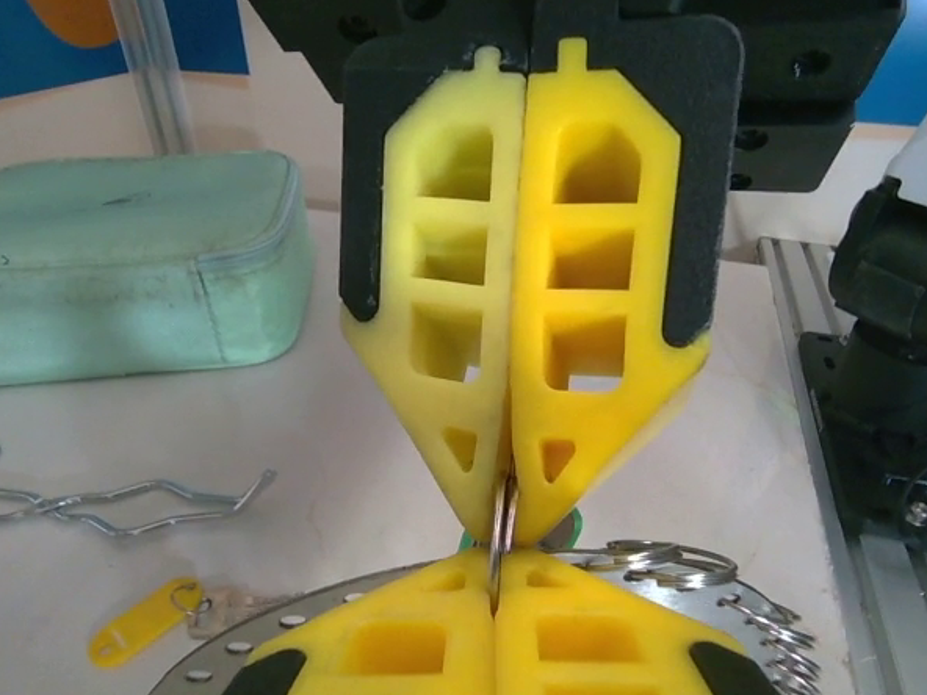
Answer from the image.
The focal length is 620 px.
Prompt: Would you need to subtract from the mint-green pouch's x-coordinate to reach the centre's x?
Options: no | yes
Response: no

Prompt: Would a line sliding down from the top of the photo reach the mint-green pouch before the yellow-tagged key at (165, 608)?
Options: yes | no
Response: yes

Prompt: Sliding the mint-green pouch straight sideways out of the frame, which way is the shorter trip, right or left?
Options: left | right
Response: left

